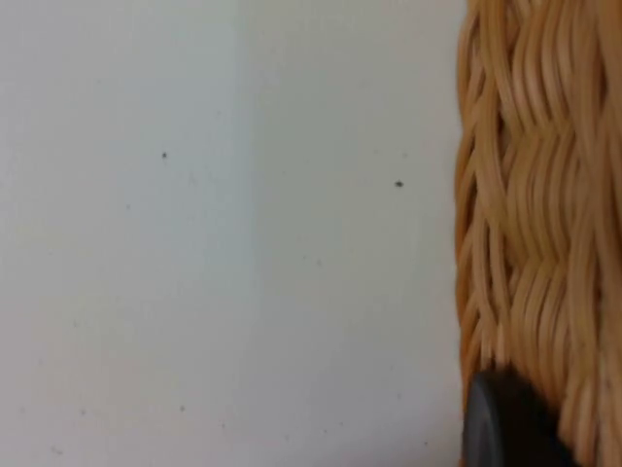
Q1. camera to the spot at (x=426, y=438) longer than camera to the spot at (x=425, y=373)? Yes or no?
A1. no

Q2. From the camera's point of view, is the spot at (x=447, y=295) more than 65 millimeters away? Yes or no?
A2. yes

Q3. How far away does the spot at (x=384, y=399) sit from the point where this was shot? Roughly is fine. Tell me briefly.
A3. Roughly 128 millimeters from the viewpoint.

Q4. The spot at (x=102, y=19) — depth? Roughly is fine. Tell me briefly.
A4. Close to 103 millimeters.

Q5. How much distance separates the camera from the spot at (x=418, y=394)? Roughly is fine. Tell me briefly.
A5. The camera is 102 millimeters from the spot at (x=418, y=394).

